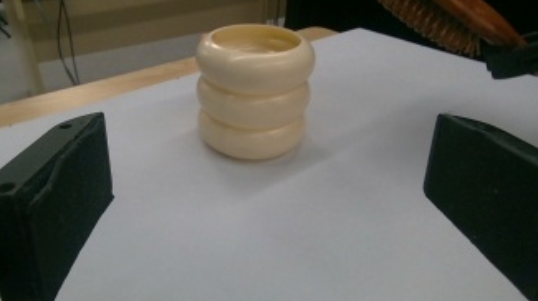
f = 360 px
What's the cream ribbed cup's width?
~0.096 m
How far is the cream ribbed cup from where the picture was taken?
~0.281 m
